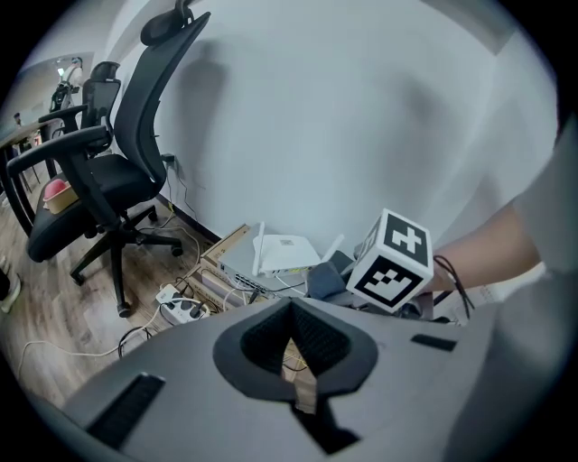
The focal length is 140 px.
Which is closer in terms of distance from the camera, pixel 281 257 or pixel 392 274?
pixel 392 274

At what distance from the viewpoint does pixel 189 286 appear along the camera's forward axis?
15.97 inches

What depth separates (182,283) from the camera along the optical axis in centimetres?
42.1

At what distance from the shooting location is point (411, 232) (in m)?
0.114

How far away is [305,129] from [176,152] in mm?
678

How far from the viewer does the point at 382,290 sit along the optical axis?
11.4 centimetres

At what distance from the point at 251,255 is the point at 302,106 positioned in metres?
0.443

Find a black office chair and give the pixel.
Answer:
(108, 171)

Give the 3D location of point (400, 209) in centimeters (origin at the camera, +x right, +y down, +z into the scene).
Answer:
(34.3, -6.3, 34.9)

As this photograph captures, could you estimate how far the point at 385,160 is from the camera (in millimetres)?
306

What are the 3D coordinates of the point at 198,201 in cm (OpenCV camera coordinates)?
(-48.5, -15.3, 64.4)

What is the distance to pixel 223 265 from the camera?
12.16 inches

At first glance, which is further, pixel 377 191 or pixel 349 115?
pixel 377 191

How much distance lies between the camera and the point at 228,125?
0.398m

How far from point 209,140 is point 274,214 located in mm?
415

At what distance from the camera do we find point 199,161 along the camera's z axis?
1.705ft

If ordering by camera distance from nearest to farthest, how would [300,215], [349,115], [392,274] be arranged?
1. [392,274]
2. [349,115]
3. [300,215]

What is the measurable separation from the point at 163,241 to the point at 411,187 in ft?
3.343
